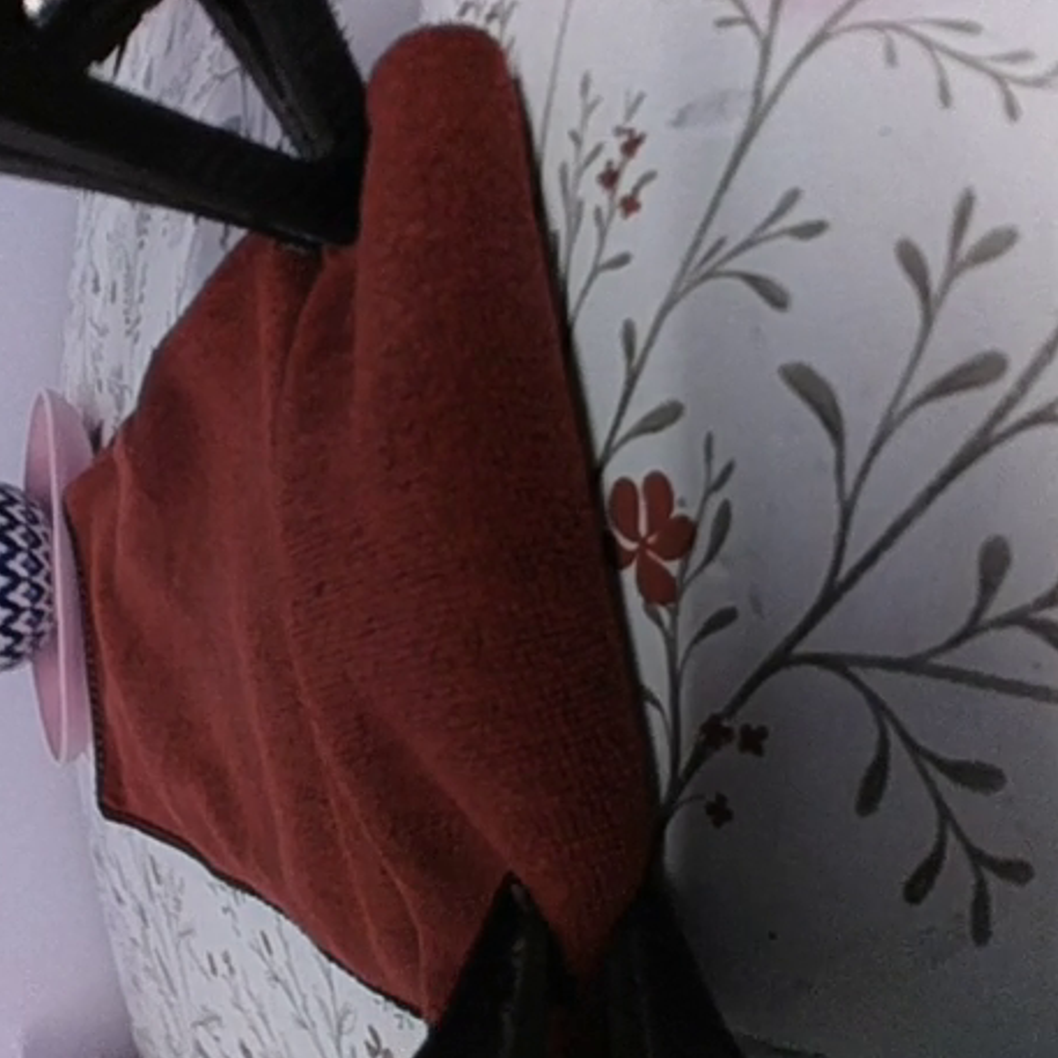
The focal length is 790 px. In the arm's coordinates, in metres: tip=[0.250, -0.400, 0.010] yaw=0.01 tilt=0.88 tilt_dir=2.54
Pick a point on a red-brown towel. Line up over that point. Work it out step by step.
Red-brown towel: at (366, 693)
Spot straight below the gripper: (614, 886)
Error right in the picture ≈ -0.022 m
Error up in the picture ≈ 0.027 m
Picture right, in the arm's axes = (cos(yaw), sin(yaw)) = (cos(0.01), sin(0.01)) = (1.000, 0.010)
Picture up, in the arm's axes = (-sin(yaw), cos(yaw)) = (-0.010, 1.000)
Move = error right × picture right + error up × picture up = -0.022 × (1.000, 0.010) + 0.027 × (-0.010, 1.000) = (-0.022, 0.027) m
Target = tip + move = (0.250, -0.400) + (-0.022, 0.027) = (0.228, -0.373) m
Length of the move = √((-0.022)² + 0.027²) = 0.035 m
Already lined up (within 0.02 m)? 0.035 ≥ 0.02, so no
